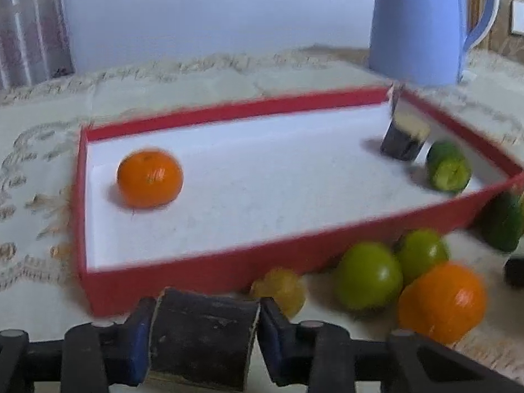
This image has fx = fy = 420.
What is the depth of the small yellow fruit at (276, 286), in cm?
19.7
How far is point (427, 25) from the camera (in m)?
0.48
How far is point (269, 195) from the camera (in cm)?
28.8
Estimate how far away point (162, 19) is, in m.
1.16
